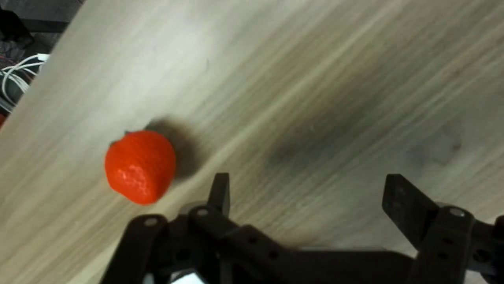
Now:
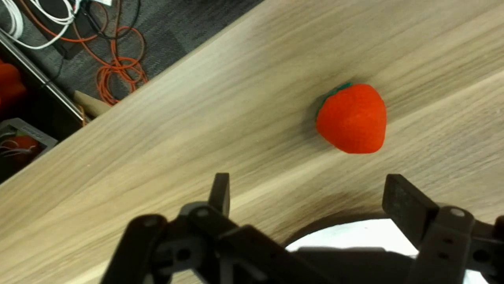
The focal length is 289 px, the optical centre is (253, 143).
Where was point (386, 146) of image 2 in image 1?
hidden
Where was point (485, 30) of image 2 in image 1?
[257, 49]
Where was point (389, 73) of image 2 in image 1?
[184, 111]
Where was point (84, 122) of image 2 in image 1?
hidden
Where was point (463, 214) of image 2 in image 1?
on the gripper
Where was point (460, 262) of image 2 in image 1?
on the gripper
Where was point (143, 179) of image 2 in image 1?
[12, 249]
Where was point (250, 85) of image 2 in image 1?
[63, 146]
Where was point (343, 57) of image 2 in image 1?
[134, 104]
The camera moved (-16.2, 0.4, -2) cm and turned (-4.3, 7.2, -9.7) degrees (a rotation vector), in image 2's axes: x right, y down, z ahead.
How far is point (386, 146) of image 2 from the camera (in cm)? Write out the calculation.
In image 1: hidden, so can't triangulate
Depth ≈ 23.0 cm
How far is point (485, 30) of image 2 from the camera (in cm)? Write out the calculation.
In image 1: (257, 49)
Lens distortion: small
With the camera's turn undone = (257, 49) rotated by (4.3, -7.2, 9.7) degrees = (239, 23)
Disparity in x = 239 - 485 = -246 px
Pixels from centre = 239 - 253 = -14 px
Depth = (focal length · move right - pixels from centre · move ahead) / disparity = (289 · (-16.2) - (-14) · (-2)) / (-246) = (-4681.8 - 28) / (-246) = -4709.8 / (-246) = 19.1 cm
